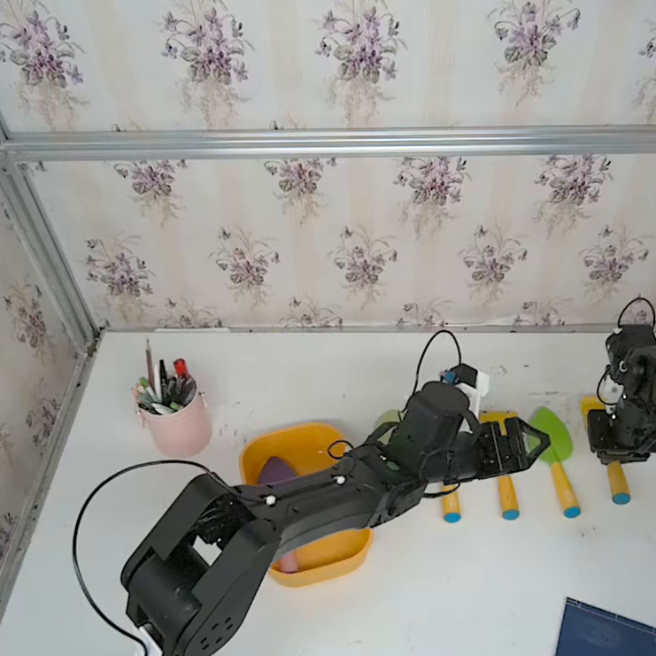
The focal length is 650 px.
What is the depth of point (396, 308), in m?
1.24
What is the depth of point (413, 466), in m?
0.71
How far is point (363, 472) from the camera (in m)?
0.67
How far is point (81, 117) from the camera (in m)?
0.94
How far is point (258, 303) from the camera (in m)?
1.23
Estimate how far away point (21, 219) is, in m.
1.03
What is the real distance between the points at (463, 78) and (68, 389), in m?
0.87
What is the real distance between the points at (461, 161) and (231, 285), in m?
0.47
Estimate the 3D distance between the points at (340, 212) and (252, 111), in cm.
21.5
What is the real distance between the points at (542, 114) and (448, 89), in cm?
14.8
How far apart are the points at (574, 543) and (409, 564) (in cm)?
24.9
